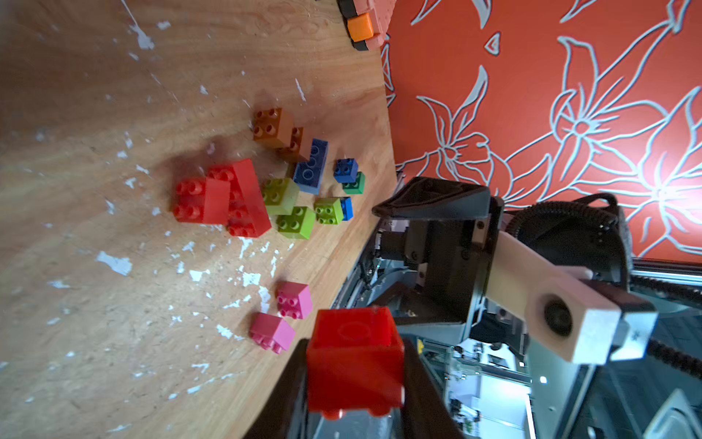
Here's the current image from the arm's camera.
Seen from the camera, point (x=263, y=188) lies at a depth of 26 cm.
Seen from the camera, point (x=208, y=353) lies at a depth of 21 cm.
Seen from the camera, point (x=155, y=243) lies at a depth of 17 cm.
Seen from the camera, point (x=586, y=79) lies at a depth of 55 cm.
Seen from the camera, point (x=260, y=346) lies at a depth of 26 cm.
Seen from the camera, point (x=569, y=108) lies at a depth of 59 cm.
